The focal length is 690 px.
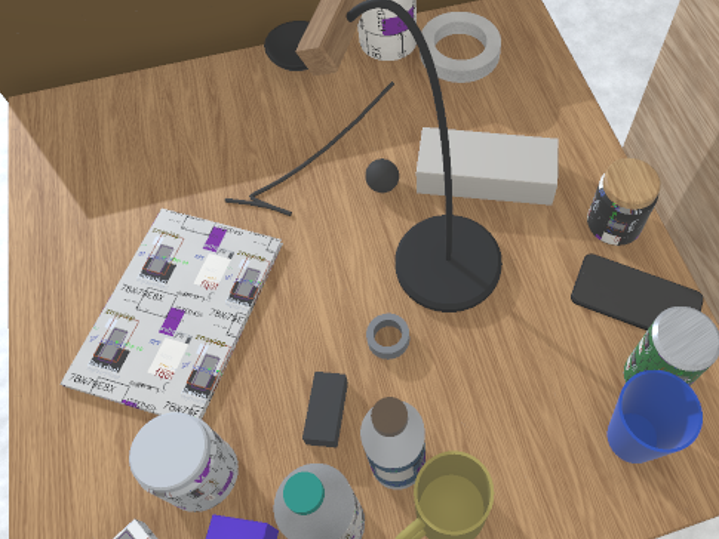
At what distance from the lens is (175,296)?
83.0 cm

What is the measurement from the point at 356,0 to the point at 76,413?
531 millimetres

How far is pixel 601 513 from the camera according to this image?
68.4 cm

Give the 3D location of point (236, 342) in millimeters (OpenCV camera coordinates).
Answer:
(-135, 81, 806)

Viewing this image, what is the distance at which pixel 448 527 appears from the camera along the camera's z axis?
691mm

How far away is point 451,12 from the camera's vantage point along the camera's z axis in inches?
38.87

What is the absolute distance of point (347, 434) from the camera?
29.42 inches

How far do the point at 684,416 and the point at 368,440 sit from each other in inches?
12.11

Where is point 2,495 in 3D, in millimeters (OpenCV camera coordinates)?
(-716, 456, 1537)

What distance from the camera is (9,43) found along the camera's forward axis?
3.110ft

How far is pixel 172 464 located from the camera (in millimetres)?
642

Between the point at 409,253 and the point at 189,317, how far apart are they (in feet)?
0.852

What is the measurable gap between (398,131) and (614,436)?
1.567ft

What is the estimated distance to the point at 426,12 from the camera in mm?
1024

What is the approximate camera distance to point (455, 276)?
799 mm

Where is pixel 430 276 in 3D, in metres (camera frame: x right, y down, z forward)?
(0.083, 0.008, 0.802)
